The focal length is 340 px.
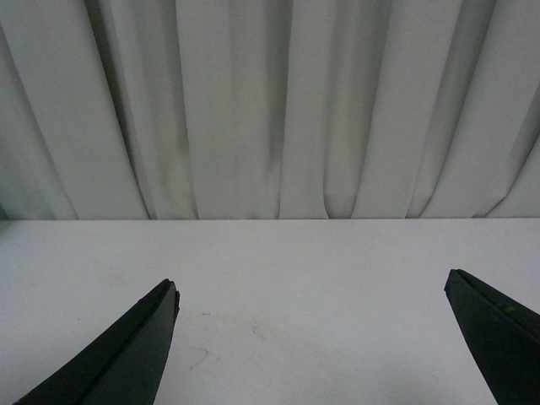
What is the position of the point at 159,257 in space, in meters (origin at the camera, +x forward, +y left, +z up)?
(0.516, 0.170, -0.079)

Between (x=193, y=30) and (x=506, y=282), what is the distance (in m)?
0.534

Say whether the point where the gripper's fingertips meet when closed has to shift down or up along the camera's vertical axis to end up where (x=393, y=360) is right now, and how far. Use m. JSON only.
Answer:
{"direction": "down", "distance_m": 0.145}

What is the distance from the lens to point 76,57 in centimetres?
43.0

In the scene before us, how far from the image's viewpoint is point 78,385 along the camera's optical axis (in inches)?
2.43

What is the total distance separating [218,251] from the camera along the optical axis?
526mm

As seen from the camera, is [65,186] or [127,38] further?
[65,186]

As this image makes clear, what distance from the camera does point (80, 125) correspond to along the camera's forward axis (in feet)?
1.586

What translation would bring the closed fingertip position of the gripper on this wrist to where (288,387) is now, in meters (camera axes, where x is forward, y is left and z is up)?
(0.237, -0.011, -0.160)

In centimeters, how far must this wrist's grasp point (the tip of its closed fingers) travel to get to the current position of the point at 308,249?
43.6

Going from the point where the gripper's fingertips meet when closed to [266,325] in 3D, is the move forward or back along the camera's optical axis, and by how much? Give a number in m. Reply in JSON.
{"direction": "forward", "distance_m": 0.304}

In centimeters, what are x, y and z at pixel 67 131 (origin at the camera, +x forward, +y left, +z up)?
(48.9, 29.7, 11.1)

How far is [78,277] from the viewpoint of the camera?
0.481 metres

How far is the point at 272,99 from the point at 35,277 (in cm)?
42.5

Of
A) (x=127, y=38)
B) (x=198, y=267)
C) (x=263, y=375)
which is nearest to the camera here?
(x=263, y=375)

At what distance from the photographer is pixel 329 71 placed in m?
0.426

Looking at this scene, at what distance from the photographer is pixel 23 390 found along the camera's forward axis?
1.116ft

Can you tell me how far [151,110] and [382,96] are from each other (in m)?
0.319

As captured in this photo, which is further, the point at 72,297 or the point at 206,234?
the point at 206,234

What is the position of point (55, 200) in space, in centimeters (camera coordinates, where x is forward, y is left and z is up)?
(57.8, 37.3, 1.1)

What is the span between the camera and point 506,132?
18.25 inches

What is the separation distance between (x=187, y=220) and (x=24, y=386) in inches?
12.64

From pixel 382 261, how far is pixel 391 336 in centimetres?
13.5

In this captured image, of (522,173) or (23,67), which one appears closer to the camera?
(23,67)

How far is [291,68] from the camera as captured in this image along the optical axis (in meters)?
0.417

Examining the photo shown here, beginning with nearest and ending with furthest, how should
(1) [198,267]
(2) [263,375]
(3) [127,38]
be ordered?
1. (2) [263,375]
2. (3) [127,38]
3. (1) [198,267]

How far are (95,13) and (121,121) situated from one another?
0.141m
